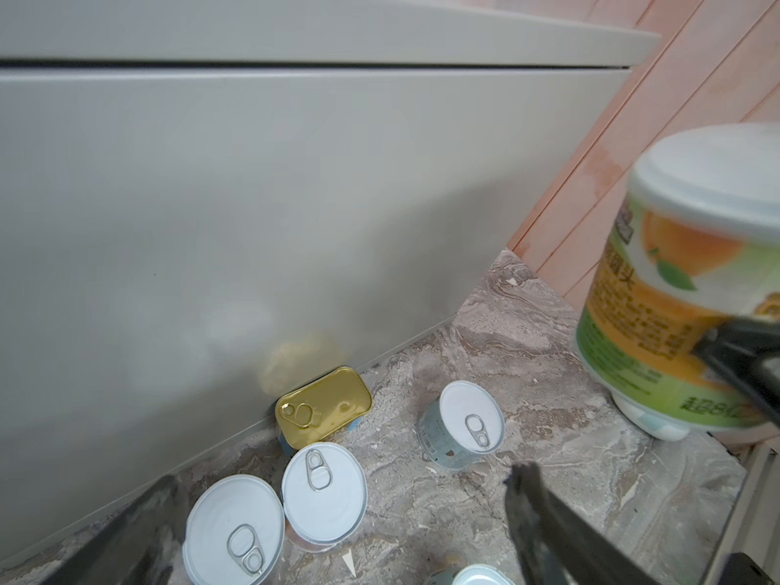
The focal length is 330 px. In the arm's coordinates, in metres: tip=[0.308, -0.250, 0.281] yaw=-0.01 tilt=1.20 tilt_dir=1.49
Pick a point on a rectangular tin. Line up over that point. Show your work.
Rectangular tin: pixel (323, 406)
Where the gripper would land: (285, 577)
Error right in the image ≈ 0.023 m
Error up in the image ≈ 0.126 m
Image right, in the arm's axes = (cos(yaw), sin(yaw)) = (cos(-0.01), sin(-0.01)) = (1.000, -0.010)
Image up, in the arm's axes = (-sin(yaw), cos(yaw)) = (0.010, 1.000)
Move = error right × image right + error up × image up = 0.023 × (1.000, -0.010) + 0.126 × (0.010, 1.000) = (0.024, 0.126) m
Goal = tip + move = (0.308, -0.250) + (0.024, 0.126) = (0.332, -0.124) m
Length of the move = √(0.024² + 0.126²) = 0.128 m
Lined up to begin with (within 0.02 m)? 0.128 ≥ 0.02, so no
